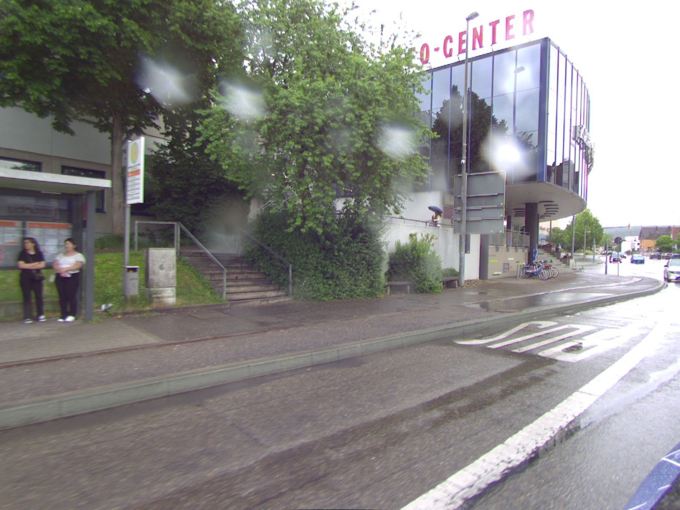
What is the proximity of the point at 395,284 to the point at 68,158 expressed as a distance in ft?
47.6

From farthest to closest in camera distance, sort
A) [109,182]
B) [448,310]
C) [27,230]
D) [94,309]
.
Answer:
[448,310] → [94,309] → [27,230] → [109,182]

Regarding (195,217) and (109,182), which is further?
(195,217)

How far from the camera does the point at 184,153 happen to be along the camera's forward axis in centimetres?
1774

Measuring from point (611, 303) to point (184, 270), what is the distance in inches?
563

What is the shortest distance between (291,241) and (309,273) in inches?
43.4

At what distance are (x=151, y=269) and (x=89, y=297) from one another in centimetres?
145

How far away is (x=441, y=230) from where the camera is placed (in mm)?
20627

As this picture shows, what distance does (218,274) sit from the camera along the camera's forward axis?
1164 cm

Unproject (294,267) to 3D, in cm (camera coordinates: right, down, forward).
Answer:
(-131, 33, 1220)

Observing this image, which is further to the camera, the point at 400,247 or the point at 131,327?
the point at 400,247

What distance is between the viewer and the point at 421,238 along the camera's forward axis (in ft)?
62.7

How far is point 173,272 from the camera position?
1122 cm

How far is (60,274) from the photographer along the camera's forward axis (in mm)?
7781

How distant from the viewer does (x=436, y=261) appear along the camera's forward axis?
17.1m

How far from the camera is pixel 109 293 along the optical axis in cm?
945

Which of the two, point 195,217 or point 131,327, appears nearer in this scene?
point 131,327

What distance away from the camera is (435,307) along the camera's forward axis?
11.9m

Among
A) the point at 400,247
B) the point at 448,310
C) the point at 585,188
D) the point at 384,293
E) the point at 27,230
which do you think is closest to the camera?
the point at 27,230

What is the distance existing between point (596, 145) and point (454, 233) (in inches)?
618

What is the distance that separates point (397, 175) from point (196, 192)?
10.3 m

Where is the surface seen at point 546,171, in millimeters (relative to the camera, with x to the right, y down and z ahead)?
(10226, -3950, 20876)

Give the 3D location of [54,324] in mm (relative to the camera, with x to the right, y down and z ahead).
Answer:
(-5101, 1196, 7521)
